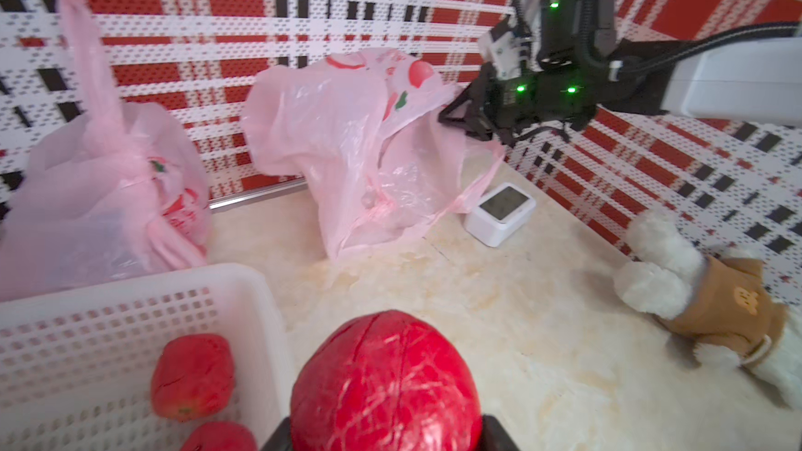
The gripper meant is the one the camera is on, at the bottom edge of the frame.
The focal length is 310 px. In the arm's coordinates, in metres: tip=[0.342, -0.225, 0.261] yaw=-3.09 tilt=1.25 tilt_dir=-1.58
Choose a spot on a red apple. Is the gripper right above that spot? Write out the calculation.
Red apple: at (381, 378)
Spot straight below the gripper: (385, 433)
Offset right in the image ≈ -0.006 m
Offset up in the image ≈ 0.002 m
Image right, in the arm's axes = (cos(yaw), sin(yaw)) = (cos(-3.09), sin(-3.09)) = (-0.999, -0.052)
Image up, in the arm's axes = (-sin(yaw), cos(yaw)) = (0.052, -0.999)
Move = offset right * image right + offset up * image up = -0.006 * (-0.999, -0.052) + 0.002 * (0.052, -0.999) = (0.006, -0.002) m
Goal = tip + move = (0.342, -0.225) + (0.006, -0.002) = (0.348, -0.227) m
Length of the move = sqrt(0.006^2 + (-0.002)^2) = 0.006 m
Lined up (within 0.02 m)? 0.006 < 0.02, so yes
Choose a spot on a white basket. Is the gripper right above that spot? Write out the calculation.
White basket: at (108, 293)
Spot straight below the gripper: (385, 433)
Offset right in the image ≈ -0.211 m
Offset up in the image ≈ 0.133 m
Image right, in the arm's axes = (cos(yaw), sin(yaw)) = (cos(-3.09), sin(-3.09)) = (-0.999, -0.052)
Image up, in the arm's axes = (-sin(yaw), cos(yaw)) = (0.052, -0.999)
Move = offset right * image right + offset up * image up = -0.211 * (-0.999, -0.052) + 0.133 * (0.052, -0.999) = (0.218, -0.122) m
Goal = tip + move = (0.342, -0.225) + (0.218, -0.122) = (0.560, -0.347) m
Length of the move = sqrt(0.218^2 + (-0.122)^2) = 0.250 m
Lined up (within 0.02 m)? 0.250 >= 0.02, so no
